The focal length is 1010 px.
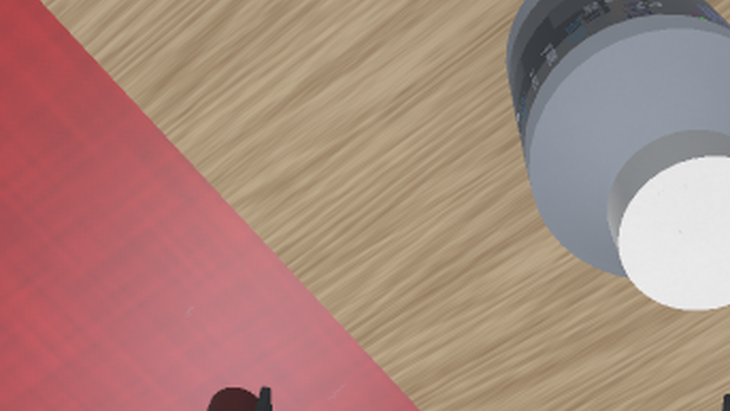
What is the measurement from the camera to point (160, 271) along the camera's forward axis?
1.039ft

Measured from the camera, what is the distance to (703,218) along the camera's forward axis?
173 mm

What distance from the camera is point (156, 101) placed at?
0.958ft

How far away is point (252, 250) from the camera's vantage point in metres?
0.312

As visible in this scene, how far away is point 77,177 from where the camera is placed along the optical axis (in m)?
0.305

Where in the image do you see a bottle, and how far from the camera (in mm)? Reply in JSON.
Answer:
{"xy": [654, 133], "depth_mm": 184}

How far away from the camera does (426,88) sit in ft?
0.936

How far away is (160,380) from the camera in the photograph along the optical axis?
33.4cm

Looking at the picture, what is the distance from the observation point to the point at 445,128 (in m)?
0.290
